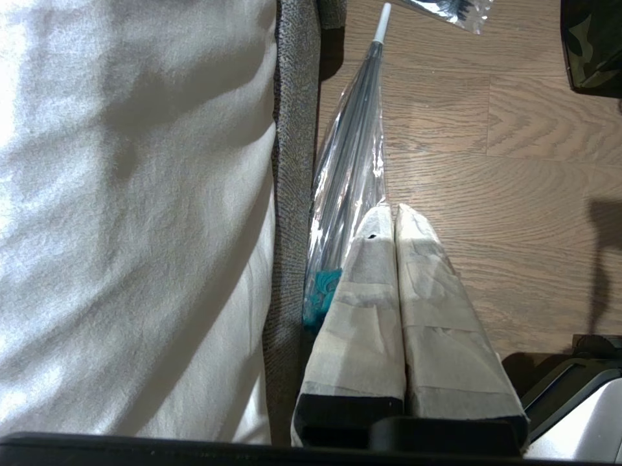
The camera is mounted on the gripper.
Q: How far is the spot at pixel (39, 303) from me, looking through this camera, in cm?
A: 13.7 cm
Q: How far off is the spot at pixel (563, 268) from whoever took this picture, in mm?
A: 607 mm
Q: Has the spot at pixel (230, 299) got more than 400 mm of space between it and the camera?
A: no
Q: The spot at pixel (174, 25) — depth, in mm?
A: 171 mm
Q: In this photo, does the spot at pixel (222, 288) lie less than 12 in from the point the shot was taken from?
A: yes
